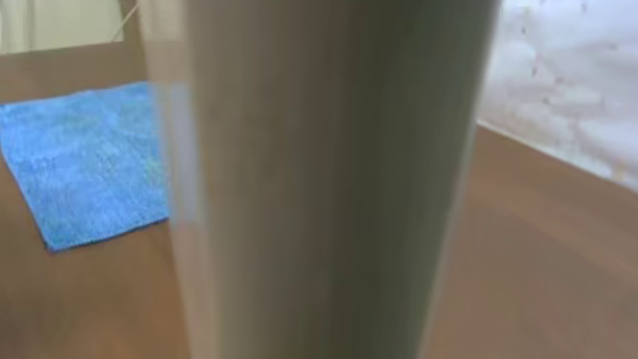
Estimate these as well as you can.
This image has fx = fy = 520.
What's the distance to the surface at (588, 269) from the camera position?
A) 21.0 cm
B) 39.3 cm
B
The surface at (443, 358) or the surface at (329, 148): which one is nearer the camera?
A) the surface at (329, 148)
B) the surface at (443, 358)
A
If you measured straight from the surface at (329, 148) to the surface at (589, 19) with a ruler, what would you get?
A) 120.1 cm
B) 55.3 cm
B
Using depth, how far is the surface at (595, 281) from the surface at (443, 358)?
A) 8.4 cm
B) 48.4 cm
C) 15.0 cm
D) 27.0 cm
C
